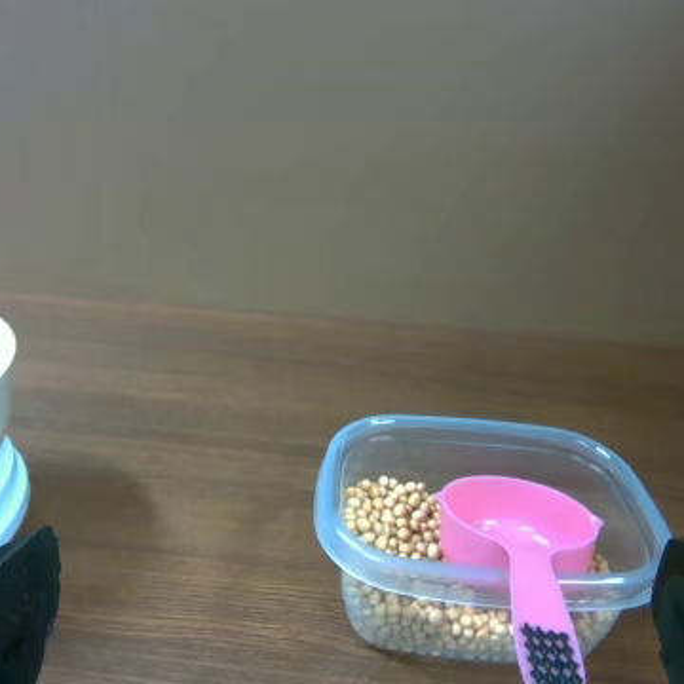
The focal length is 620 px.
* **fingertips to the pink plastic scoop:** 24.6 cm
* **fingertips to the container at <426, 449>:** 25.4 cm
